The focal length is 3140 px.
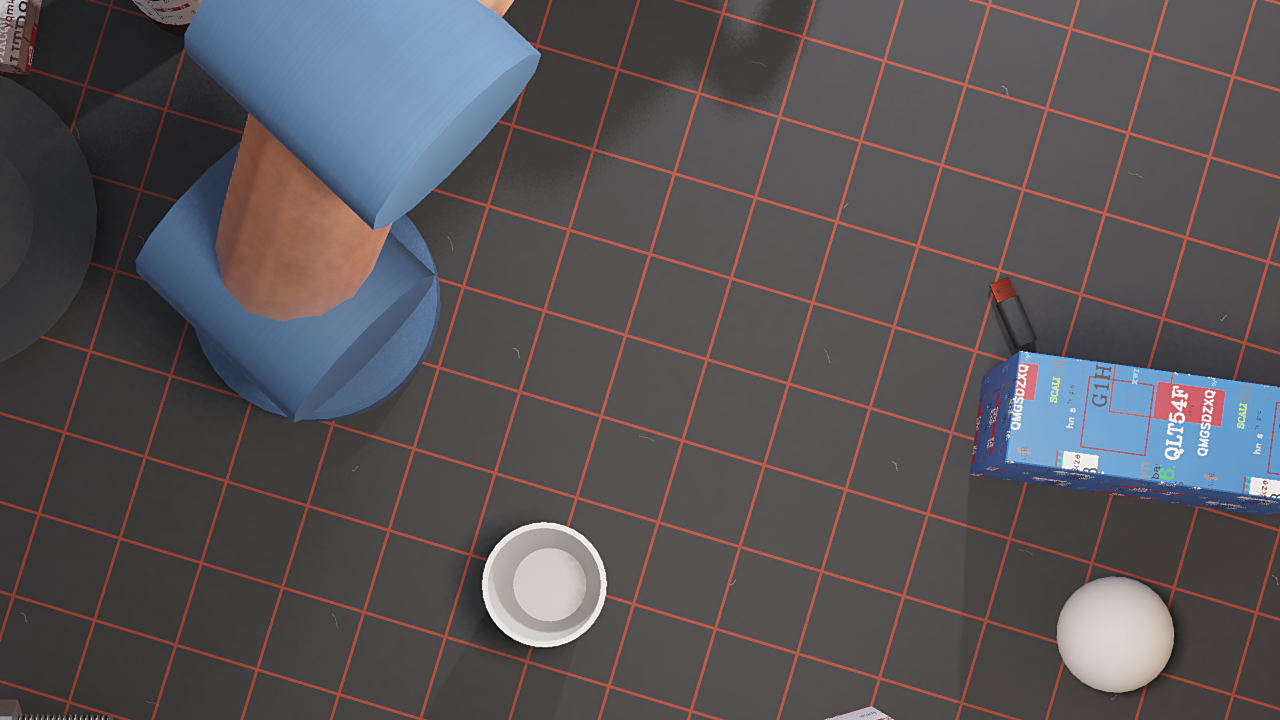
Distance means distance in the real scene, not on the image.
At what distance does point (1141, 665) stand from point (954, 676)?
0.385 ft

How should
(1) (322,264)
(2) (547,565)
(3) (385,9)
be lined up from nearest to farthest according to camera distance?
1. (3) (385,9)
2. (1) (322,264)
3. (2) (547,565)

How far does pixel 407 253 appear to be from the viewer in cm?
168.4

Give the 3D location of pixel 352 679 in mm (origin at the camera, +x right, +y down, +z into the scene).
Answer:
(-169, 188, 1842)

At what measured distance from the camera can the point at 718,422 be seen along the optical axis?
1.85 m

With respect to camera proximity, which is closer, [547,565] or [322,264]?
[322,264]

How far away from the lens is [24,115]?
1.85 meters

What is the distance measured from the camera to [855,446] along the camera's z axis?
1.85 metres

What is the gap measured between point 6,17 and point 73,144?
8.3 centimetres

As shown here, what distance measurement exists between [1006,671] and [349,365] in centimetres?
43.8

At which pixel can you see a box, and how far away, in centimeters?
(1130,433), 164.9 centimeters

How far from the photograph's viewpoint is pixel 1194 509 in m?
1.84

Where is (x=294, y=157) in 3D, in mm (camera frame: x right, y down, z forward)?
(-159, -93, 1447)

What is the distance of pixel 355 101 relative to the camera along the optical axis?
1368mm

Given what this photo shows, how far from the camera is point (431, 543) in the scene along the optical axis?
184.8 centimetres

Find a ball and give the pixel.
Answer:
(1115, 634)

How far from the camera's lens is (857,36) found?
1.87 m

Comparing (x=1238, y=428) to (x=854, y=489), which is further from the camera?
(x=854, y=489)

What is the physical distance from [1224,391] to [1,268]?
0.72 meters
